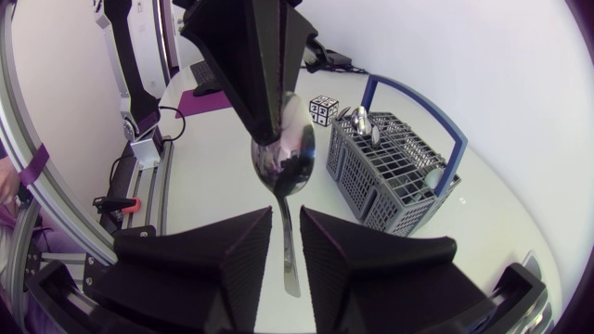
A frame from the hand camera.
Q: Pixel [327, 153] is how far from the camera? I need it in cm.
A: Roughly 48.9 centimetres
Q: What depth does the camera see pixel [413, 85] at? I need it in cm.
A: Roughly 73.2 centimetres
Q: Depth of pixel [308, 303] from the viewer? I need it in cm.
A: Roughly 23.9 centimetres
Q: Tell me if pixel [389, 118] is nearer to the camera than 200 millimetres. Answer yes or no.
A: No
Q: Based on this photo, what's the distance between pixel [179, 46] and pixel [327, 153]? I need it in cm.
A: Roughly 186.5 centimetres
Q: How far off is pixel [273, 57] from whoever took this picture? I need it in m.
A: Roughly 0.083 metres
